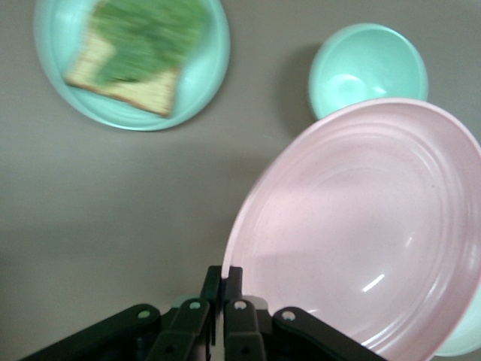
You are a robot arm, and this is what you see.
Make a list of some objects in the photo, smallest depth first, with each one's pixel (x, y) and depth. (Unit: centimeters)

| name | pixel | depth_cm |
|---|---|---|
| green lettuce leaf | [148, 37] | 31.4 |
| turquoise plate | [60, 26] | 31.7 |
| bread slice | [156, 94] | 32.9 |
| mint green bowl | [360, 62] | 35.7 |

